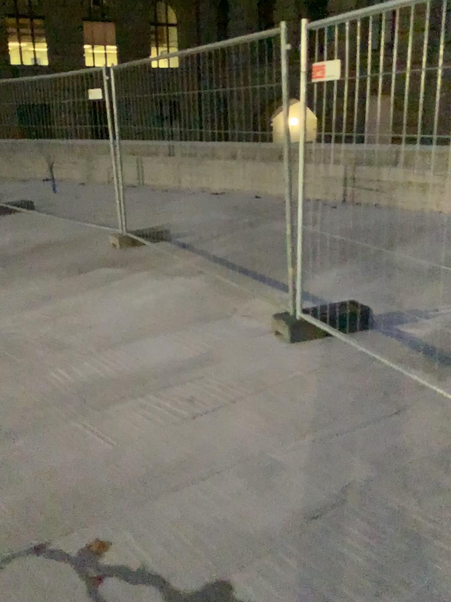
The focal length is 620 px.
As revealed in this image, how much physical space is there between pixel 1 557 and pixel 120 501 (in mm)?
479

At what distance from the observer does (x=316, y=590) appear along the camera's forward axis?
202 cm

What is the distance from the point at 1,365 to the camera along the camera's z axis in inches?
153

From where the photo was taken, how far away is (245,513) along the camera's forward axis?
7.94 ft

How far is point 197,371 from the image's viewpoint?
3.74 meters

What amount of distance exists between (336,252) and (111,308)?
6.39ft

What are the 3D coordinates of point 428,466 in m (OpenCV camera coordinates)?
(0.86, 0.70, 2.67)

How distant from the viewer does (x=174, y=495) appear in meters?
2.55

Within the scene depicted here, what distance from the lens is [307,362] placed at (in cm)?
381

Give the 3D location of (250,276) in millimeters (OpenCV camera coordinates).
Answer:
(195, -191, 4765)

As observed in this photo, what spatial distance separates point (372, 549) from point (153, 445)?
3.76 feet

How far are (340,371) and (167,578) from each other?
73.6 inches

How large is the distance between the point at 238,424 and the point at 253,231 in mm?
1857

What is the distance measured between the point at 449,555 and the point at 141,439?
1.45 metres

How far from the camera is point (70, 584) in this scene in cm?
208

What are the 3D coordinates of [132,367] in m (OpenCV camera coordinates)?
(-0.56, 0.41, 3.80)

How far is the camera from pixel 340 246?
3639 mm

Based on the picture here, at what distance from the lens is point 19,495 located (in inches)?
101
